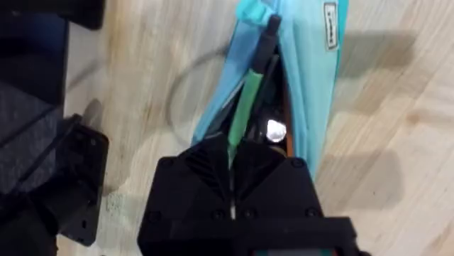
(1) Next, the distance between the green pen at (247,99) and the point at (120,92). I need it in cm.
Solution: Roughly 17.6 centimeters
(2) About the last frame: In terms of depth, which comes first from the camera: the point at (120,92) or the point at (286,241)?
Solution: The point at (286,241)
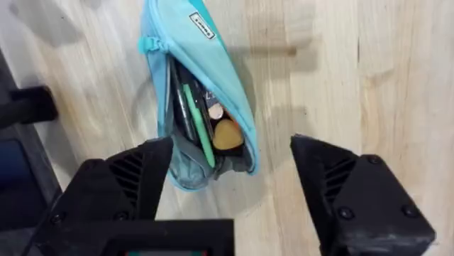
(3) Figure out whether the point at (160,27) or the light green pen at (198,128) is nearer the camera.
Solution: The point at (160,27)
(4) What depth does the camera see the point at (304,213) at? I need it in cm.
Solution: Roughly 40.7 centimeters
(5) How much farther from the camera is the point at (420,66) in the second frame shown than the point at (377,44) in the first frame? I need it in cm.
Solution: 11.7 centimeters
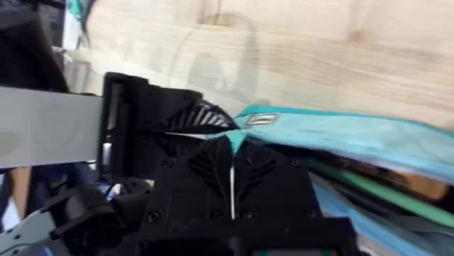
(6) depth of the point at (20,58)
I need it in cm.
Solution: Roughly 20.5 centimeters
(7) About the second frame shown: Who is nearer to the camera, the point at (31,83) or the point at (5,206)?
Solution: The point at (31,83)
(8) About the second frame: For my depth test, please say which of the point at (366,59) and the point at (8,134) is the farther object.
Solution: The point at (8,134)
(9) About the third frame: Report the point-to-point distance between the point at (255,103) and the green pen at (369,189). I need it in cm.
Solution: Roughly 16.0 centimeters
